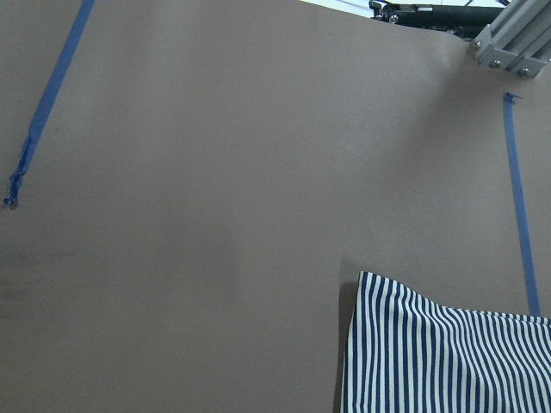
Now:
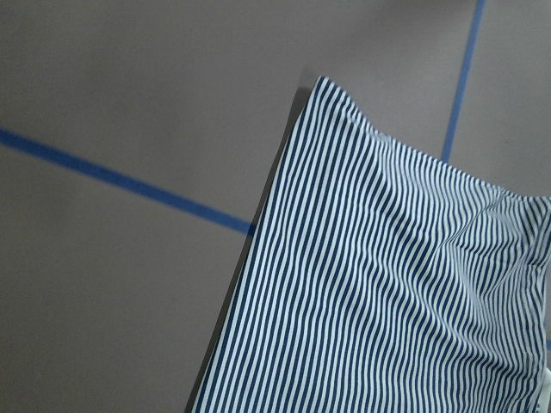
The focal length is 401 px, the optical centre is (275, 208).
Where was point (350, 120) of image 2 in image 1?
[411, 312]
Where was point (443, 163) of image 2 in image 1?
[535, 316]
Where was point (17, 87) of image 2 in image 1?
[39, 399]
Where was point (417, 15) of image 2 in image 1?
[444, 158]
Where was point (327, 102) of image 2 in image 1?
[378, 299]
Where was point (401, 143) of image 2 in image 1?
[477, 311]
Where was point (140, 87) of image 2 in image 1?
[169, 351]
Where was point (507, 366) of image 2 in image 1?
out of view
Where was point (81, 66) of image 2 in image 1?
[103, 350]
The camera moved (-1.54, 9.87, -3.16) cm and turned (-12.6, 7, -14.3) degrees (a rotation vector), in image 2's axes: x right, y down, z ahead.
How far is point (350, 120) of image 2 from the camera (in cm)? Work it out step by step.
Match in image 1: (411, 312)
Lens distortion: small
Without the rotation = (411, 312) rotated by (12.6, -7, 14.3) degrees = (338, 243)
Parallax in y = 243 - 120 = 123 px
Pixels from centre = 243 - 208 = 35 px
Depth = (focal length * move down - pixels from centre * move ahead) / parallax = (401 * 9.87 - 35 * (-3.16)) / 123 = (3957.87 - (-110.6)) / 123 = 4068.47 / 123 = 33.1 cm
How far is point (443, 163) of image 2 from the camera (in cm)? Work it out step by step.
Match in image 1: (535, 316)
Lens distortion: small
Without the rotation = (535, 316) rotated by (12.6, -7, 14.3) degrees = (441, 270)
Parallax in y = 270 - 163 = 107 px
Pixels from centre = 270 - 208 = 62 px
Depth = (focal length * move down - pixels from centre * move ahead) / parallax = (401 * 9.87 - 62 * (-3.16)) / 107 = (3957.87 - (-195.92)) / 107 = 4153.79 / 107 = 38.8 cm
